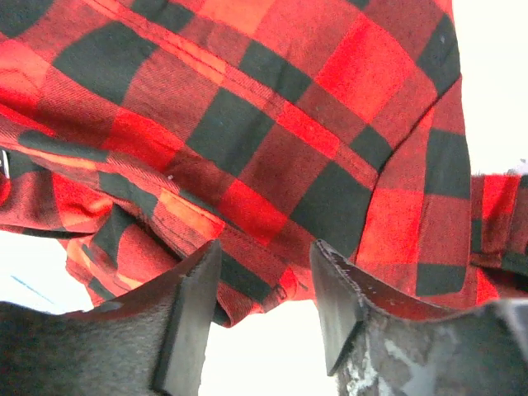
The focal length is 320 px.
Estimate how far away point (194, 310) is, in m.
0.106
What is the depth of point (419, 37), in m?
0.165
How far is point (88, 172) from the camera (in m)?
0.147
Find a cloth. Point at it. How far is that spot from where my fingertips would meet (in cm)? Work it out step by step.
Where the fingertips would meet: at (265, 242), depth ≈ 14.9 cm
Cloth: at (266, 127), depth ≈ 16.9 cm
Ahead = object depth - fingertip depth = 16.9 - 14.9 = 2.0 cm
Right of the fingertips ≈ 0.1 cm
Down from the fingertips ≈ -5.7 cm
Total distance = √(ahead² + right² + down²) = √(2.0² + 0.1² + (-5.7)²) = 6.0 cm
